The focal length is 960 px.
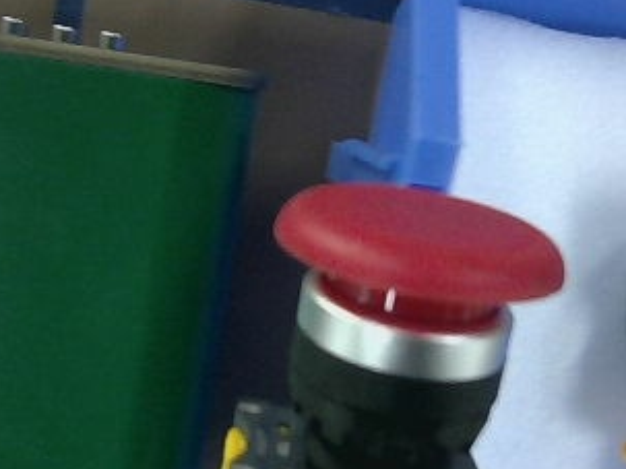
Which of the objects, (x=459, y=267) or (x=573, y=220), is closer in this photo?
(x=459, y=267)

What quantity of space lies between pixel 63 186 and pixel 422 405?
0.168 m

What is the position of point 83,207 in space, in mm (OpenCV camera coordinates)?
(-67, -8, 279)

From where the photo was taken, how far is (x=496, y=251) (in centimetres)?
14.5

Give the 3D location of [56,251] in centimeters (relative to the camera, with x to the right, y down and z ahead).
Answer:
(-7.6, 0.5, 28.1)

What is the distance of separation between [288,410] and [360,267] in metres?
0.035

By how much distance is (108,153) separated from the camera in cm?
27.8

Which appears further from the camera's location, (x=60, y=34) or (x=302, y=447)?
(x=60, y=34)

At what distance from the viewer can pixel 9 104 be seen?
0.273 m

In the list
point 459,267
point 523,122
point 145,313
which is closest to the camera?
point 459,267

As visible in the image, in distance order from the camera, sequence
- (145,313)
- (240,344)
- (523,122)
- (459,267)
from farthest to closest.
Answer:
(240,344) → (523,122) → (145,313) → (459,267)

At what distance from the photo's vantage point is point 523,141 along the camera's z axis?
331 millimetres

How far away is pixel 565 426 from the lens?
1.141 ft

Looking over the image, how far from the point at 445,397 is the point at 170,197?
0.513 feet

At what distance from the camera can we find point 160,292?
285 millimetres

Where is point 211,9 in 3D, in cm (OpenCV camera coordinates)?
(-3.6, -8.0, 34.3)

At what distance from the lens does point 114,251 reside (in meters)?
0.282

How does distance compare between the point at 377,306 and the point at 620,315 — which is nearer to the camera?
the point at 377,306

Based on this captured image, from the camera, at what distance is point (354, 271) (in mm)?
141

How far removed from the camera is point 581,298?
0.342 metres

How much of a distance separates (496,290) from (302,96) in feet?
0.719

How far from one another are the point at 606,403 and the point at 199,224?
0.165 metres

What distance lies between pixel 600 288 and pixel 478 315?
210mm
